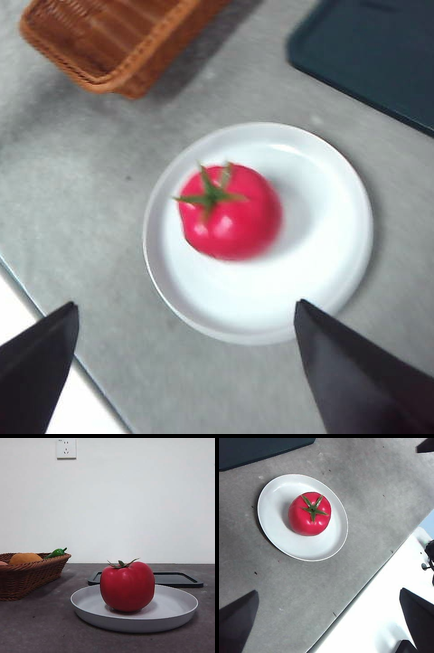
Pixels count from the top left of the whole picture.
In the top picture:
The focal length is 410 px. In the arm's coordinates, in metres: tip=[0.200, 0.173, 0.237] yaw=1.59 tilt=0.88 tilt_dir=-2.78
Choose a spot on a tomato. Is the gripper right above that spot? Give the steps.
Tomato: at (230, 212)
Spot straight below the gripper: (293, 372)
Error right in the image ~ -0.023 m
Error up in the image ~ 0.101 m
Image right, in the arm's axes = (cos(yaw), sin(yaw)) = (cos(1.59), sin(1.59)) = (-0.019, 1.000)
Image up, in the arm's axes = (-sin(yaw), cos(yaw)) = (-1.000, -0.019)
Move = error right * image right + error up * image up = -0.023 * (-0.019, 1.000) + 0.101 * (-1.000, -0.019) = (-0.101, -0.025) m
Target = tip + move = (0.200, 0.173) + (-0.101, -0.025) = (0.099, 0.148) m
Distance to move = sqrt((-0.101)**2 + (-0.025)**2) = 0.104 m
Lined up (within 0.02 m)? 0.104 >= 0.02, so no
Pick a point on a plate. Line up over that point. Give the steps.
Plate: at (324, 263)
Spot straight below the gripper: (293, 372)
Error right in the image ~ 0.033 m
Error up in the image ~ 0.078 m
Image right, in the arm's axes = (cos(yaw), sin(yaw)) = (cos(1.59), sin(1.59)) = (-0.019, 1.000)
Image up, in the arm's axes = (-sin(yaw), cos(yaw)) = (-1.000, -0.019)
Move = error right * image right + error up * image up = 0.033 * (-0.019, 1.000) + 0.078 * (-1.000, -0.019) = (-0.079, 0.032) m
Target = tip + move = (0.200, 0.173) + (-0.079, 0.032) = (0.121, 0.205) m
Distance to move = sqrt((-0.079)**2 + 0.032**2) = 0.085 m
Lined up already (within 0.02 m)? 0.085 >= 0.02, so no
